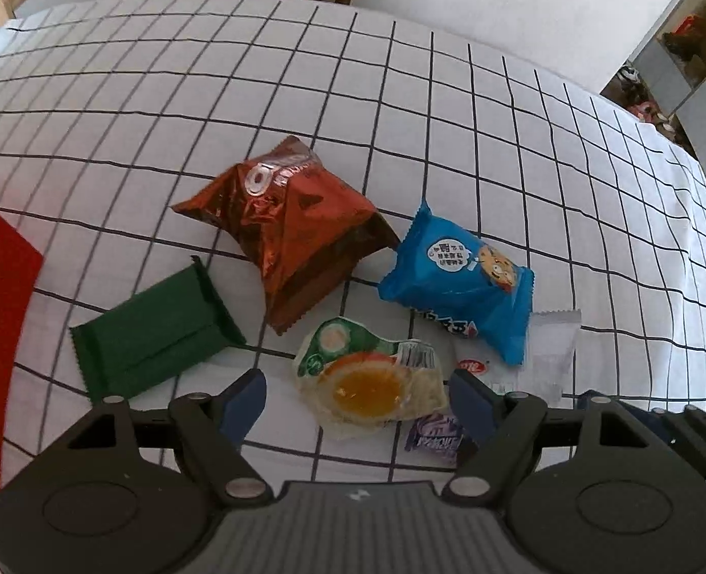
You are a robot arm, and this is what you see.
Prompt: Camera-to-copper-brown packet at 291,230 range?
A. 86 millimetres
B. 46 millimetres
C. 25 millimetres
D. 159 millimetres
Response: D. 159 millimetres

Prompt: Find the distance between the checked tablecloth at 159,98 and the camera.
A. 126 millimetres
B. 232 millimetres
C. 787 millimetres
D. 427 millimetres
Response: B. 232 millimetres

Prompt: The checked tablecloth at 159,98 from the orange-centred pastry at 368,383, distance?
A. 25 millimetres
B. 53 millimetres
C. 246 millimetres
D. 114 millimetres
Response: C. 246 millimetres

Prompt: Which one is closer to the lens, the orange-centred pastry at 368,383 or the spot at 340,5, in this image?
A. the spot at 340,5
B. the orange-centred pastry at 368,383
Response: B. the orange-centred pastry at 368,383

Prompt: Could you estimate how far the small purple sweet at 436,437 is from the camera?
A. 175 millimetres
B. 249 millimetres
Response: A. 175 millimetres

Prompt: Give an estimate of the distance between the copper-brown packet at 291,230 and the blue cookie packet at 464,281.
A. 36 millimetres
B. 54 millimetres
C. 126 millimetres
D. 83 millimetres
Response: D. 83 millimetres

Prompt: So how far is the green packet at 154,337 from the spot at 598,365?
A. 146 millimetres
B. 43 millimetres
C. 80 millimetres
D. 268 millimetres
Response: D. 268 millimetres

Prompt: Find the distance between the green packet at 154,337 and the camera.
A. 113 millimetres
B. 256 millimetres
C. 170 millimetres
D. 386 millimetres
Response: C. 170 millimetres

